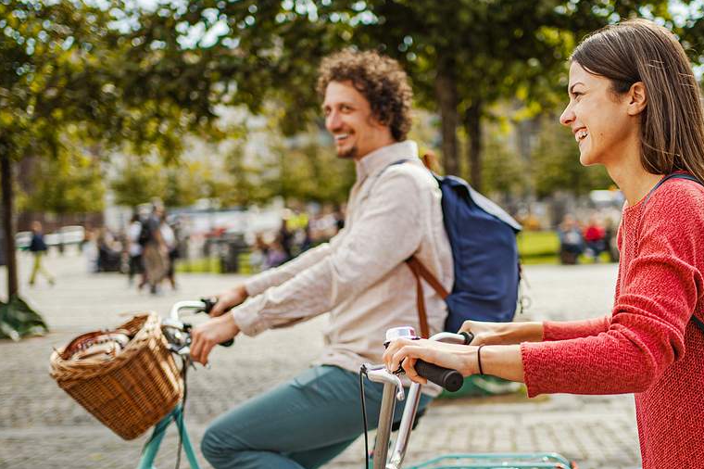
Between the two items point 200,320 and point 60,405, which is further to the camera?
point 60,405

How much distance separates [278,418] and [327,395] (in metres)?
0.16

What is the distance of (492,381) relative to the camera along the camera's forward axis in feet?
27.4

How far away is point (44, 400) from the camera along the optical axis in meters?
8.95

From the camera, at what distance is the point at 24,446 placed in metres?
7.09

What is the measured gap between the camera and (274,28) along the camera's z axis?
8849 millimetres

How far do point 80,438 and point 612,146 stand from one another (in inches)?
245

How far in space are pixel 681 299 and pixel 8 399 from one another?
8.46 metres

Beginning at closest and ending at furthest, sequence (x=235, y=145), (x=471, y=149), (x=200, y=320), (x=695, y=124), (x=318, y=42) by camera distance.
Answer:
(x=695, y=124), (x=200, y=320), (x=318, y=42), (x=471, y=149), (x=235, y=145)

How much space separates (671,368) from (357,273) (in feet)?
4.13

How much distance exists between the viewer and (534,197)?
74.1m

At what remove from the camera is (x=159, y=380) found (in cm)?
280

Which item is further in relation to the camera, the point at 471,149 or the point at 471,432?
the point at 471,149

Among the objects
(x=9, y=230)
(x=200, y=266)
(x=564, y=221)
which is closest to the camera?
(x=9, y=230)

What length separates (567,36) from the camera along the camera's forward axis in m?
9.53

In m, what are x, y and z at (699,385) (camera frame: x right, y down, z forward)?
(0.65, 0.28, 1.73)

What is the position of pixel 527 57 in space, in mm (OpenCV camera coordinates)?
(1710, -1727, 9204)

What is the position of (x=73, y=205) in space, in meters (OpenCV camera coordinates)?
(-16.65, -1.73, 58.42)

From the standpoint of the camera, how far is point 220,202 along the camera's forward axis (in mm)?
55171

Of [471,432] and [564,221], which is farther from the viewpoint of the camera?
[564,221]

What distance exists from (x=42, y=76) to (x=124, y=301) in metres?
9.27

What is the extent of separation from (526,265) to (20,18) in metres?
15.5

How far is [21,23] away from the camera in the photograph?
12048mm
